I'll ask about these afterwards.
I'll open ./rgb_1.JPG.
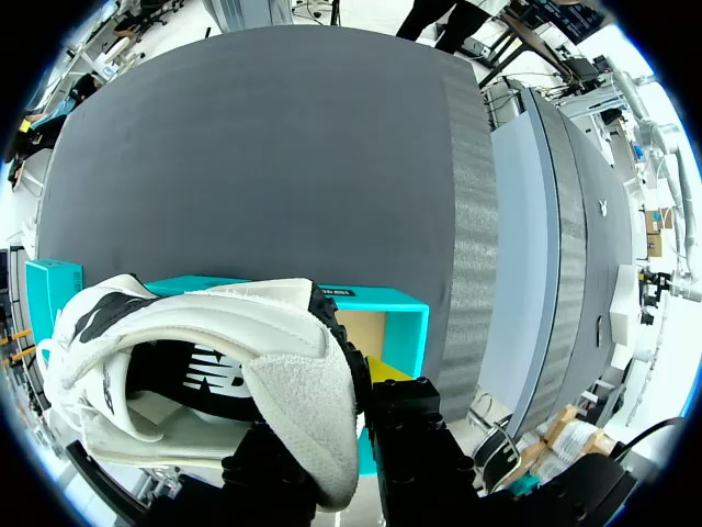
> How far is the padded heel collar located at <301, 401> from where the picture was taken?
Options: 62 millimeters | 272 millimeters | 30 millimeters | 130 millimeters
62 millimeters
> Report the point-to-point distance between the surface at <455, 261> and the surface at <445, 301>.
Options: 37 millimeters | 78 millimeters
78 millimeters
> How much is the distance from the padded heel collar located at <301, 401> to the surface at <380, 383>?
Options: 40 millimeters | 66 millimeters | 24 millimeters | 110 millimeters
40 millimeters
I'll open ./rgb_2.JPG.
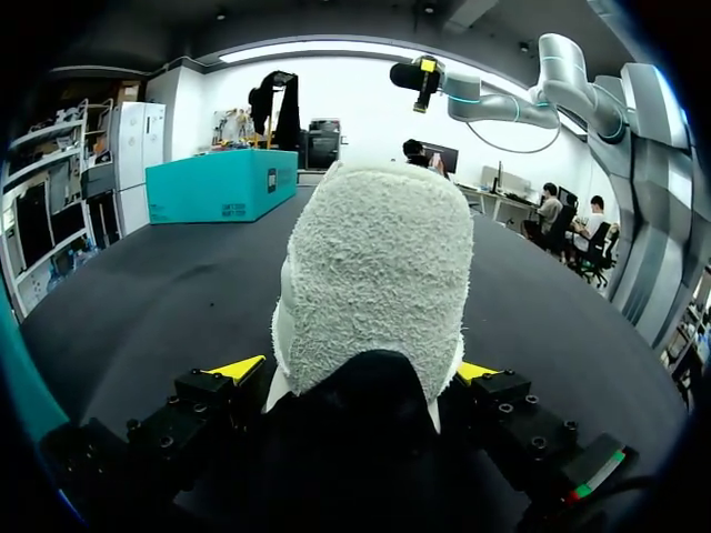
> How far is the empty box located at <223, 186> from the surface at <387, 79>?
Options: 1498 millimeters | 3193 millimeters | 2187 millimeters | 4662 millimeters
3193 millimeters
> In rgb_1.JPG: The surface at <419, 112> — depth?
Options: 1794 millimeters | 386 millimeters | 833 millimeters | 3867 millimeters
386 millimeters
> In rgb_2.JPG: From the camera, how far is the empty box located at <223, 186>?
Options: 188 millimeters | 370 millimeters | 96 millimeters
370 millimeters
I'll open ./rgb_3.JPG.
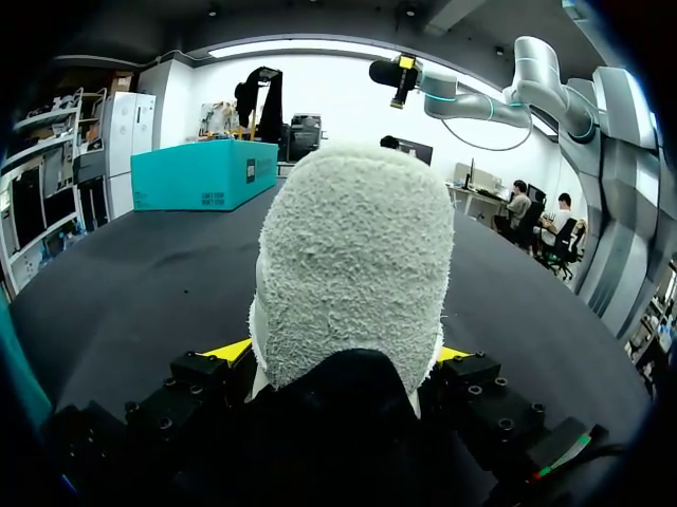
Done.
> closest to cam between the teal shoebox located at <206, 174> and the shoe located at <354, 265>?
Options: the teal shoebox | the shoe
the shoe
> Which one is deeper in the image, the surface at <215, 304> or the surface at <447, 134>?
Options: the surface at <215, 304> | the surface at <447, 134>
the surface at <447, 134>
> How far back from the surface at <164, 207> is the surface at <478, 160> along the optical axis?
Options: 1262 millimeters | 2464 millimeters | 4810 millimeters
2464 millimeters
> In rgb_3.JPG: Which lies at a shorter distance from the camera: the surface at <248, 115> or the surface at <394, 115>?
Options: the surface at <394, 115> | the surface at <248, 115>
the surface at <248, 115>
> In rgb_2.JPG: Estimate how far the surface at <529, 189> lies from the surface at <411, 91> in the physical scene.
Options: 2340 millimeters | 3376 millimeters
2340 millimeters
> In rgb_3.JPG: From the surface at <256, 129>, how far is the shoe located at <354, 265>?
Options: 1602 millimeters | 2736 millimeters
2736 millimeters
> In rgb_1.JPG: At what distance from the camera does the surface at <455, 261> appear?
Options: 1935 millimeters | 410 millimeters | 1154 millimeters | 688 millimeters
410 millimeters
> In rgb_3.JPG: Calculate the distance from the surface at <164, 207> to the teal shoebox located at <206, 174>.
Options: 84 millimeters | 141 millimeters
141 millimeters
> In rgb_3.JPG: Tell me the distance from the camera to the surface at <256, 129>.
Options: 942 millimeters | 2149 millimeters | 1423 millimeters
2149 millimeters
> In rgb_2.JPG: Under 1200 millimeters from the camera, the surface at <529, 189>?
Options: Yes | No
No
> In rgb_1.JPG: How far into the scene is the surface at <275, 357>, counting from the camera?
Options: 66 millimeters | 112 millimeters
66 millimeters
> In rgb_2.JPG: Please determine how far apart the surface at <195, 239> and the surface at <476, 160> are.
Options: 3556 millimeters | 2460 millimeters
3556 millimeters
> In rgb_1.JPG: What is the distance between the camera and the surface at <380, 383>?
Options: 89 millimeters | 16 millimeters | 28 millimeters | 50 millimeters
89 millimeters
